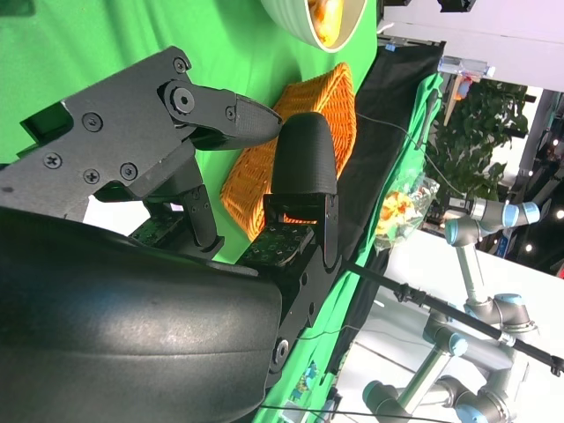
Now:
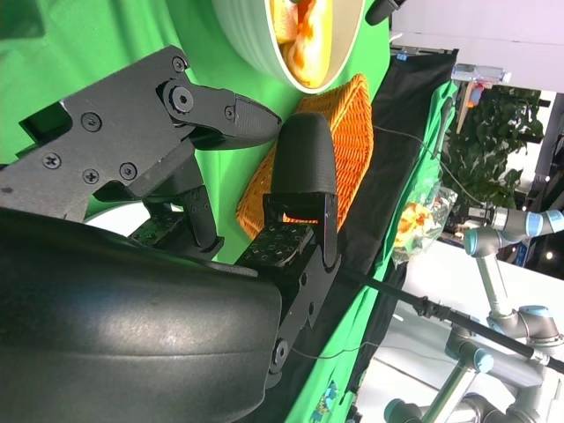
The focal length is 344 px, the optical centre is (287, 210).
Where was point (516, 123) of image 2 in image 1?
[503, 118]
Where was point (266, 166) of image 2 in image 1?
[250, 150]
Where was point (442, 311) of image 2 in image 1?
[419, 295]
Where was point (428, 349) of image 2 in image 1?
[406, 333]
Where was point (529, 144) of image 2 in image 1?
[514, 138]
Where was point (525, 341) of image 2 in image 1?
[499, 327]
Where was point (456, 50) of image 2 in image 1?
[444, 42]
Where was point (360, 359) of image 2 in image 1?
[341, 341]
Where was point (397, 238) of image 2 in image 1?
[378, 225]
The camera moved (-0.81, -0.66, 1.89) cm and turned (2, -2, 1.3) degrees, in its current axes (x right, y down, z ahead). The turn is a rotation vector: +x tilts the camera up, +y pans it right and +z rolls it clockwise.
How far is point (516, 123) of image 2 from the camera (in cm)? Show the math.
In image 1: (503, 118)
Lens distortion: small
Without the rotation = (503, 118) rotated by (-2, 2, -1.3) degrees = (516, 124)
Parallax in y = 124 − 123 = 1 px, too small to triangulate
Depth ≈ 417.9 cm
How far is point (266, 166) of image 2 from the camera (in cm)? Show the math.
In image 1: (250, 150)
Lens distortion: small
Without the rotation = (250, 150) rotated by (-2, 2, -1.3) degrees = (261, 163)
Parallax in x = 261 − 266 = -5 px, too small to triangulate
Depth ≈ 44.7 cm
